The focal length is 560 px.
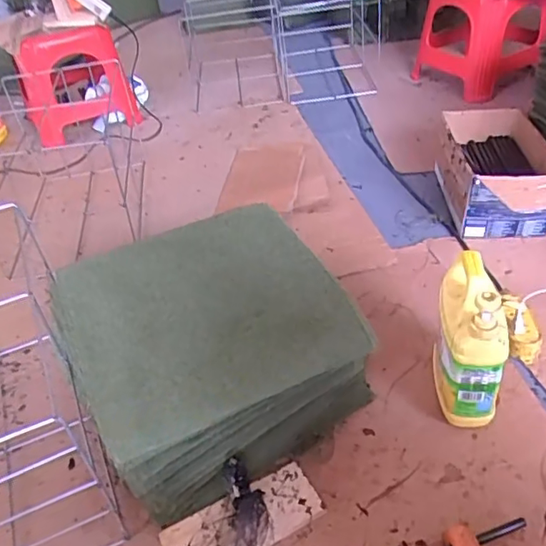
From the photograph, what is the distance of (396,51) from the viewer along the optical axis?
1.844 meters

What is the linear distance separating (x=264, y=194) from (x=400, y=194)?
302 mm

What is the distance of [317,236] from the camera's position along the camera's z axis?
1.126m

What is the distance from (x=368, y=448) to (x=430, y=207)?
23.53 inches

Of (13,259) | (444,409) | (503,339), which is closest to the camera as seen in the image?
(503,339)

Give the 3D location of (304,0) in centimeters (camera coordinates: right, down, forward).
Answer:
(9.4, -80.3, 165.6)

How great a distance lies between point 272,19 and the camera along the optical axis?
1756 mm

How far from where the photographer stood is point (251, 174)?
1335 millimetres

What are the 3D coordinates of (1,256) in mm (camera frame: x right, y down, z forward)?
(-553, -34, 1148)

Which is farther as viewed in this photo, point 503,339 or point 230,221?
point 230,221

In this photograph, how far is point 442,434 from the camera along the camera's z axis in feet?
2.576

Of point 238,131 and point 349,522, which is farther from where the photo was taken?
point 238,131

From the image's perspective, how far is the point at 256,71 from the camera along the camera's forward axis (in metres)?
1.798

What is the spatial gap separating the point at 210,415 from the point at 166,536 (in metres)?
0.193

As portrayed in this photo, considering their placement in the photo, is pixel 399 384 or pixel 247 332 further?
pixel 399 384

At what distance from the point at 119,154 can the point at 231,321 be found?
0.830 m

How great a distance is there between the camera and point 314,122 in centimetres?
153.3

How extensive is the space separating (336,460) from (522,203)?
1.949ft

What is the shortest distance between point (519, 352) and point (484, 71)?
1024 millimetres

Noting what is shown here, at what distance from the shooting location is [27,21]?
4.708ft

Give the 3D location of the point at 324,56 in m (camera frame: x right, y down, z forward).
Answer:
(0.168, -0.702, 1.823)

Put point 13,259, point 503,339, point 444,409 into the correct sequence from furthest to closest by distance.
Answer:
point 13,259 → point 444,409 → point 503,339

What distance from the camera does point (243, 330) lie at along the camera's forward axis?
68.4 cm
